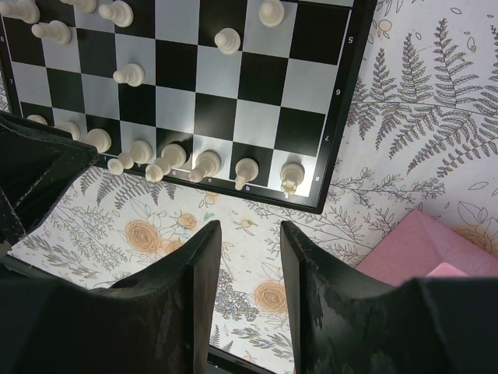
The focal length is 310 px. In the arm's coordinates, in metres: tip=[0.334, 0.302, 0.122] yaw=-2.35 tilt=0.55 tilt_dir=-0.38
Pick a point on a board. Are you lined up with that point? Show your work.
Board: pixel (268, 103)
Going straight down, the gripper lands at: (278, 172)
Offset right in the image ≈ -0.007 m
Offset up in the image ≈ 0.052 m
Image right, in the arm's axes = (cos(yaw), sin(yaw)) = (cos(-2.35), sin(-2.35)) = (-0.703, -0.711)
Image up, in the arm's axes = (-sin(yaw), cos(yaw)) = (0.711, -0.703)
Move = offset right × image right + offset up × image up = -0.007 × (-0.703, -0.711) + 0.052 × (0.711, -0.703) = (0.042, -0.032) m
Target = tip + move = (0.334, 0.302) + (0.042, -0.032) = (0.376, 0.270) m
Distance to move = √(0.042² + (-0.032)²) = 0.053 m
Lined up (within 0.02 m)? 0.053 ≥ 0.02, so no
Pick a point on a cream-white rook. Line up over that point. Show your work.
Cream-white rook: pixel (173, 155)
Going straight down, the gripper lands at: (278, 172)
Offset right in the image ≈ -0.081 m
Offset up in the image ≈ 0.013 m
Image right, in the arm's axes = (cos(yaw), sin(yaw)) = (cos(-2.35), sin(-2.35)) = (-0.703, -0.711)
Image up, in the arm's axes = (-sin(yaw), cos(yaw)) = (0.711, -0.703)
Move = offset right × image right + offset up × image up = -0.081 × (-0.703, -0.711) + 0.013 × (0.711, -0.703) = (0.066, 0.048) m
Target = tip + move = (0.334, 0.302) + (0.066, 0.048) = (0.400, 0.350) m
Distance to move = √(0.066² + 0.048²) = 0.082 m
Lined up before moving (within 0.02 m)? 0.082 ≥ 0.02, so no
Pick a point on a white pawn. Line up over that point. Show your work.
White pawn: pixel (56, 30)
Going straight down, the gripper lands at: (278, 172)
Offset right in the image ≈ -0.160 m
Offset up in the image ≈ 0.102 m
Image right, in the arm's axes = (cos(yaw), sin(yaw)) = (cos(-2.35), sin(-2.35)) = (-0.703, -0.711)
Image up, in the arm's axes = (-sin(yaw), cos(yaw)) = (0.711, -0.703)
Move = offset right × image right + offset up × image up = -0.160 × (-0.703, -0.711) + 0.102 × (0.711, -0.703) = (0.185, 0.042) m
Target = tip + move = (0.334, 0.302) + (0.185, 0.042) = (0.519, 0.344) m
Distance to move = √(0.185² + 0.042²) = 0.190 m
Lined up before moving (within 0.02 m)? 0.190 ≥ 0.02, so no
